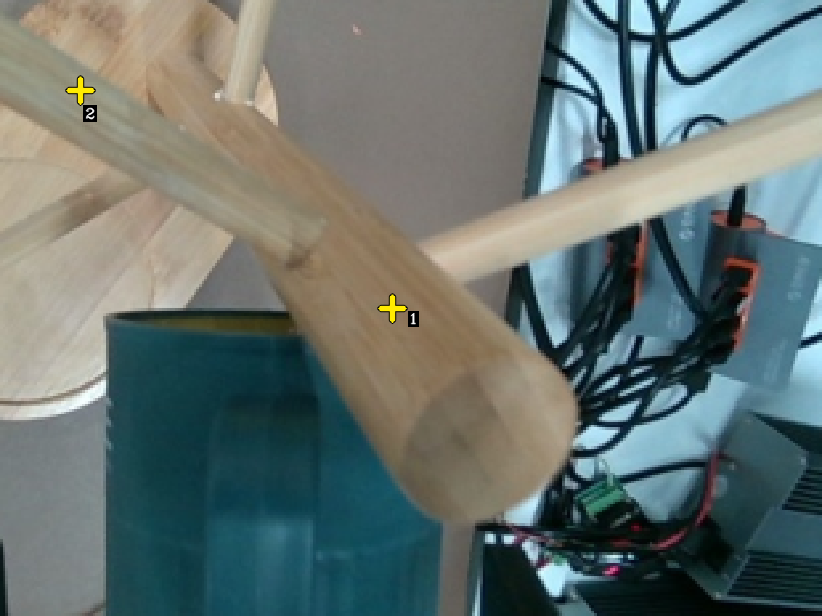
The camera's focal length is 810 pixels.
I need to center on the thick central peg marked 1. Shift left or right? Right.
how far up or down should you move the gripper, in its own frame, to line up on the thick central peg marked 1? 6.4 centimeters up.
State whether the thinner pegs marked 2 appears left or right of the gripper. Left.
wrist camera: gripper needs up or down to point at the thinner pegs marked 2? Up.
